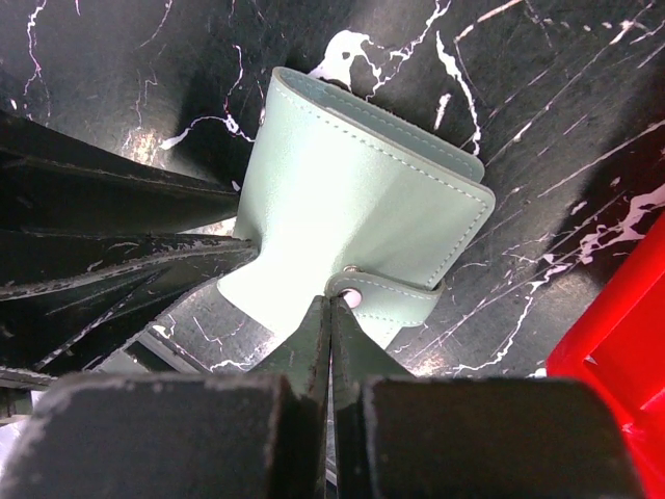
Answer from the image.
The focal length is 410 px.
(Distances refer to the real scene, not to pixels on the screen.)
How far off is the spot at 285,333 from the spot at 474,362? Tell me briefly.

My estimate is 82 millimeters.

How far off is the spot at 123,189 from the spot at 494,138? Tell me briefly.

My estimate is 120 millimeters.

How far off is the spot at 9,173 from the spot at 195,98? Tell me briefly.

My estimate is 68 millimeters.

